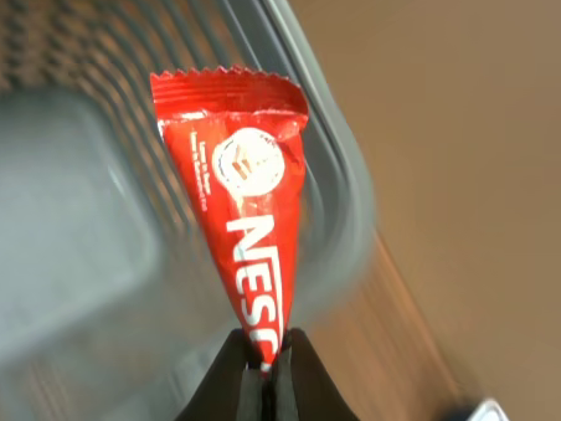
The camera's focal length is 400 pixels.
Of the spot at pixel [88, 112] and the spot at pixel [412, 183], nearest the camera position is the spot at pixel [88, 112].
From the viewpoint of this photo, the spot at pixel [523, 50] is 0.455 meters away.
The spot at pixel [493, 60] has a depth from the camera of 0.478 meters.
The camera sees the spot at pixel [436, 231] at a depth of 0.631 meters.
